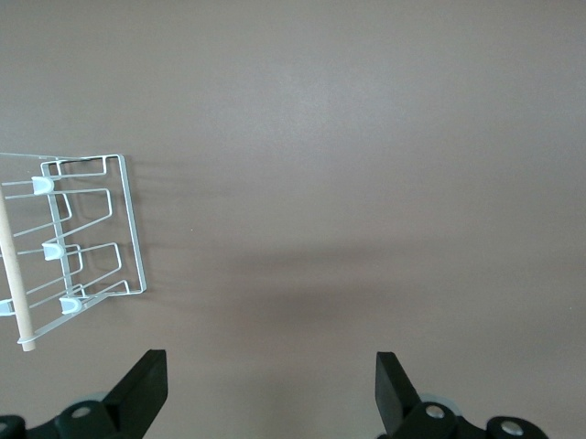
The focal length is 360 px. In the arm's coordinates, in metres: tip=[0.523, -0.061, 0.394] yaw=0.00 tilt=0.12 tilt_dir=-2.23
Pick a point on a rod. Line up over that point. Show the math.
Rod: pixel (14, 274)
Spot straight below the gripper: (308, 216)
Error right in the picture ≈ -0.342 m
Error up in the picture ≈ -0.039 m
Picture right, in the arm's axes = (cos(yaw), sin(yaw)) = (cos(0.00), sin(0.00)) = (1.000, 0.000)
Picture up, in the arm's axes = (-sin(yaw), cos(yaw)) = (0.000, 1.000)
Move = error right × picture right + error up × picture up = -0.342 × (1.000, 0.000) + (-0.039) × (0.000, 1.000) = (-0.342, -0.039) m
Target = tip + move = (0.523, -0.061) + (-0.342, -0.039) = (0.181, -0.100) m
Length of the move = √((-0.342)² + (-0.039)²) = 0.344 m
Already lined up (within 0.02 m)? 0.344 ≥ 0.02, so no
